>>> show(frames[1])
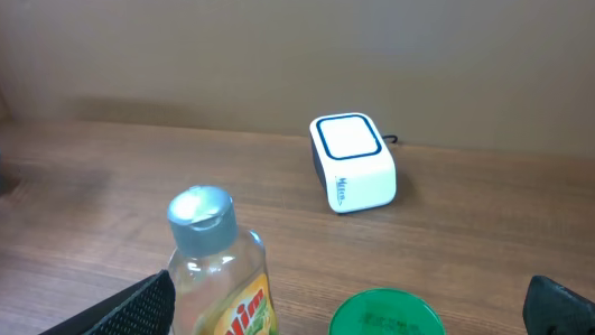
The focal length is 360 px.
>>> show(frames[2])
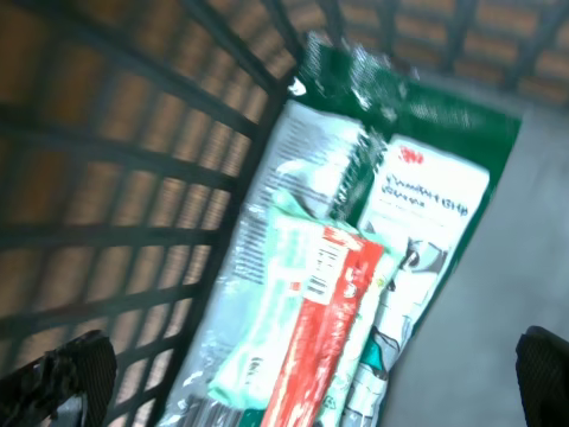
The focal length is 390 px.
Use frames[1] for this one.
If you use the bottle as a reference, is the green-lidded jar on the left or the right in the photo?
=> Right.
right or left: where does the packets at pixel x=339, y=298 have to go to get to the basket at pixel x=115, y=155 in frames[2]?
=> Left.
